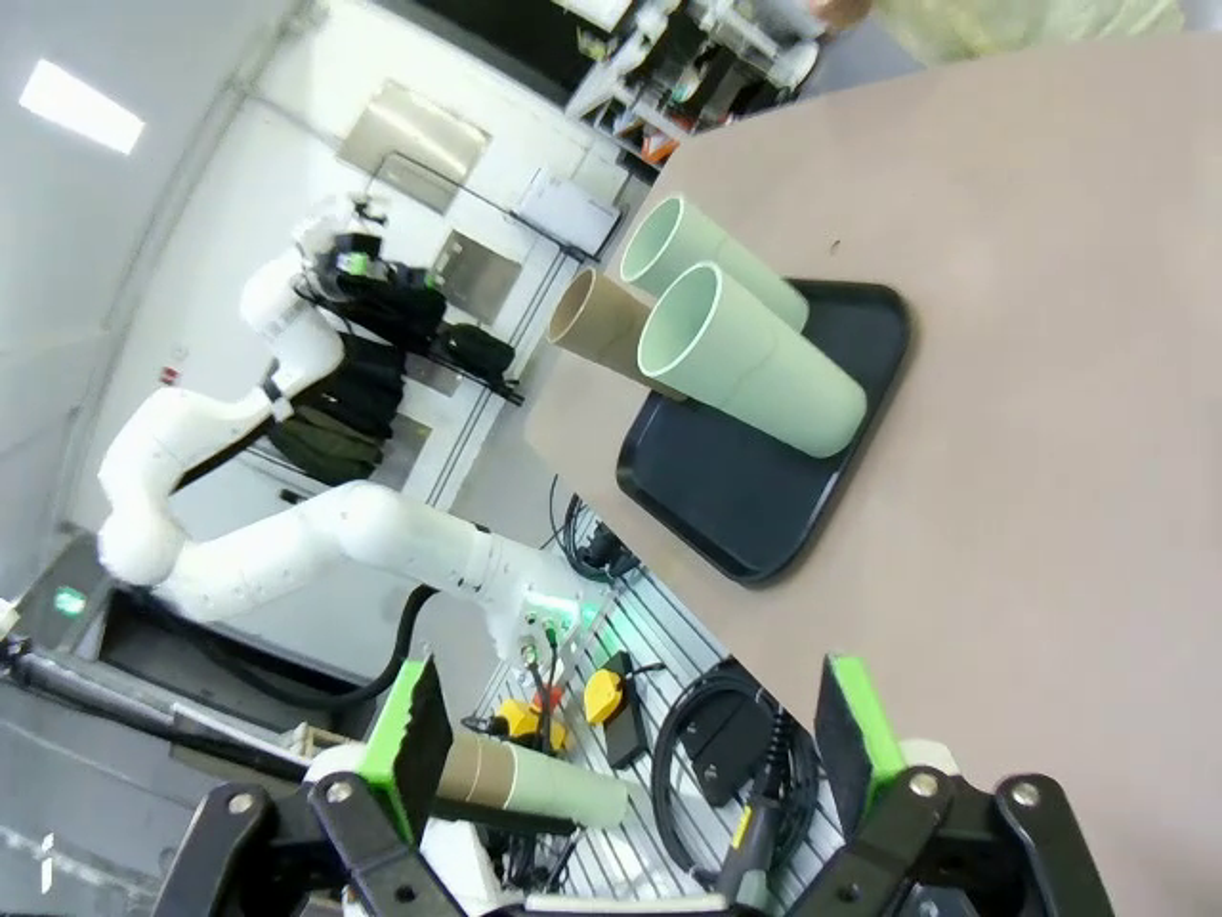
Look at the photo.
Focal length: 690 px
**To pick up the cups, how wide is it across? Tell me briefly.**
About 75mm.

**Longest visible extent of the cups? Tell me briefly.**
Estimated 174mm.

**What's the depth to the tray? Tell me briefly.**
Depth: 556mm.

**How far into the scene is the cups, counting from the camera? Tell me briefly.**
It's about 437mm away.

